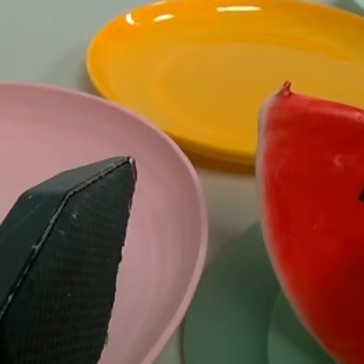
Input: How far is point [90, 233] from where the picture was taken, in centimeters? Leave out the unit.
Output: 8.6
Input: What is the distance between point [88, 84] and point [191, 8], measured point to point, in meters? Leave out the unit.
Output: 0.108
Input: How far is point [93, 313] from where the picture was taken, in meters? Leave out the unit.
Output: 0.088
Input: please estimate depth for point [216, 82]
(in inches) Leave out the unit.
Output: 12.1
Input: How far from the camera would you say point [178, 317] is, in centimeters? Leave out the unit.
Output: 15.8
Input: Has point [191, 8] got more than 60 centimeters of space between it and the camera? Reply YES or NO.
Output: NO
